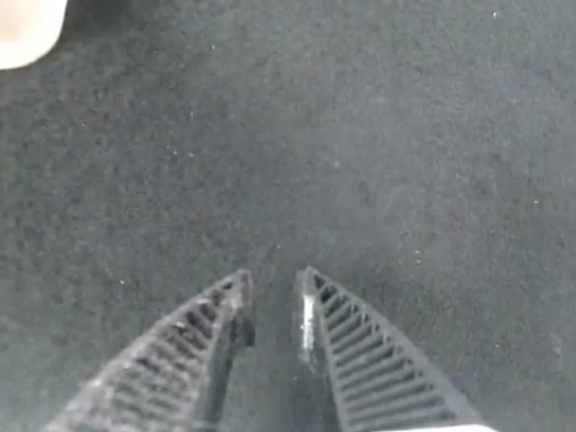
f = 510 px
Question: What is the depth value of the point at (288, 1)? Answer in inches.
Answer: It's roughly 7.5 inches from the lens.

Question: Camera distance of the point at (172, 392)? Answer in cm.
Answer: I'd say 9.3 centimetres.

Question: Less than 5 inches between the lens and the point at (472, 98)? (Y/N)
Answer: N.

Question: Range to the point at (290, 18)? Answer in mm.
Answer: Maybe 190 millimetres.

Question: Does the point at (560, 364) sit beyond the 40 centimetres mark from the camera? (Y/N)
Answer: N.

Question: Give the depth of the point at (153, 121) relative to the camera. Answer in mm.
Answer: Around 169 millimetres.

